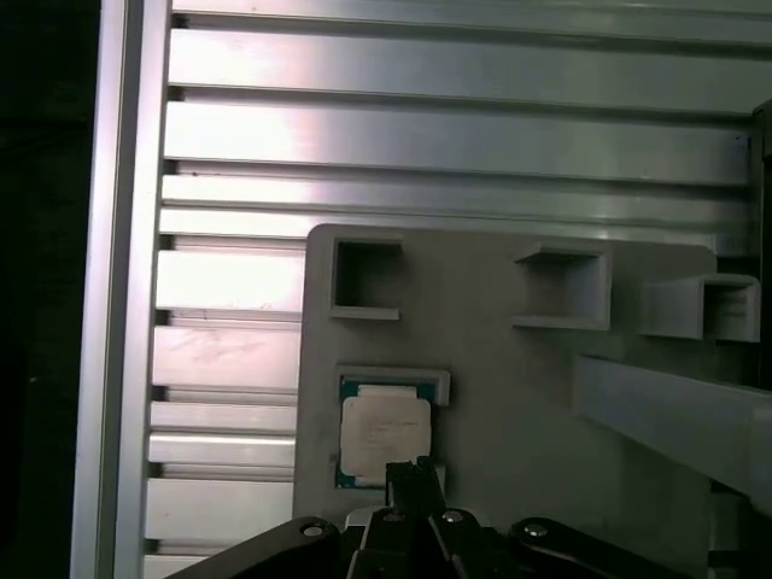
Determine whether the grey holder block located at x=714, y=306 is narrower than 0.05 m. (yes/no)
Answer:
Yes
